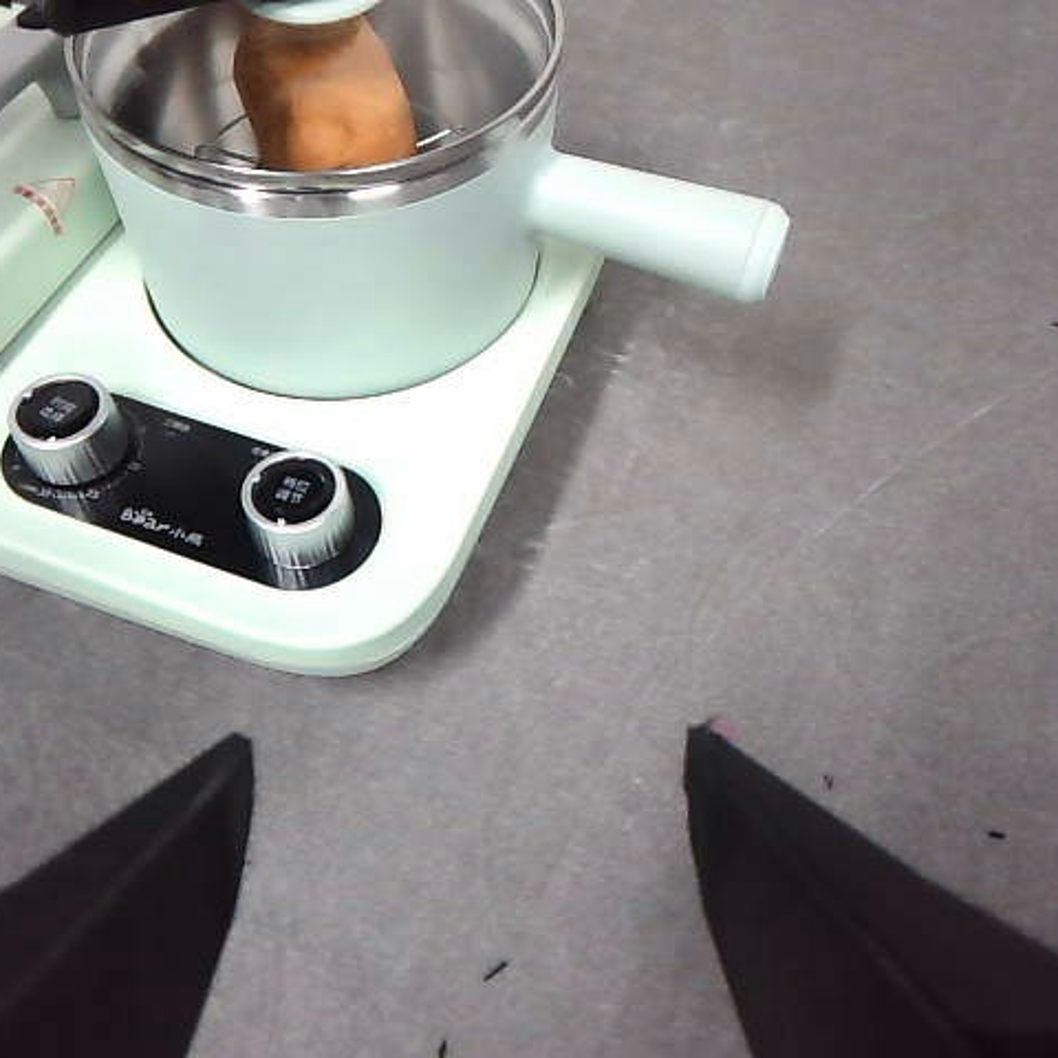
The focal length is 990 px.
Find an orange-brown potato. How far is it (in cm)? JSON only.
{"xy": [325, 100], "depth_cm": 31.7}
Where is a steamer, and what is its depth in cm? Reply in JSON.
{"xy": [338, 274], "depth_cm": 30.7}
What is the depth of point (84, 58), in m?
0.317
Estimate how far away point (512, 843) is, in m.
0.322
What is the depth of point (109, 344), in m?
0.367
